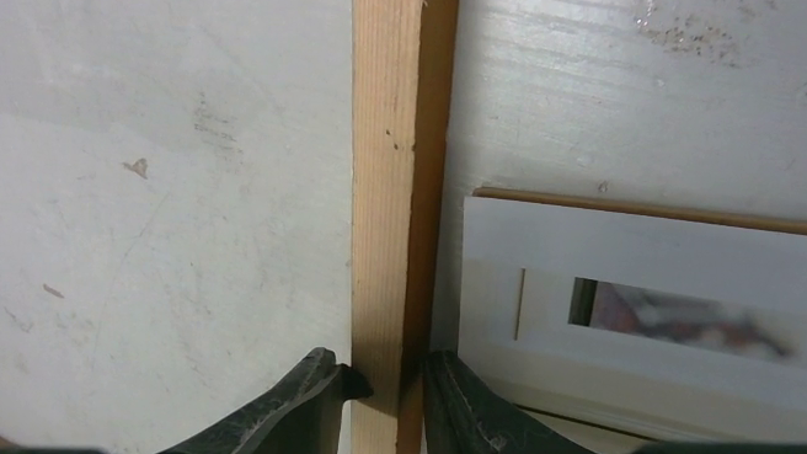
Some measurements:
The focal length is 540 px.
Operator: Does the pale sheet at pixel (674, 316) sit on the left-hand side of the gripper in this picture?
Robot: Nope.
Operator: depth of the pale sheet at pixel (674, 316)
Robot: 11.7cm.
